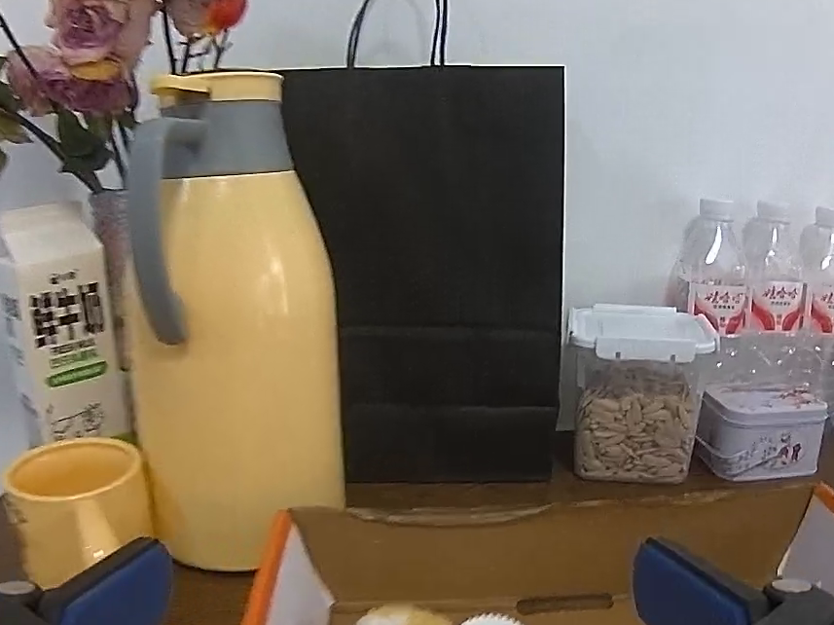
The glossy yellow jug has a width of 13.2 centimetres.
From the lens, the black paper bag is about 53.8 centimetres away.
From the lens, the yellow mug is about 39.3 centimetres away.
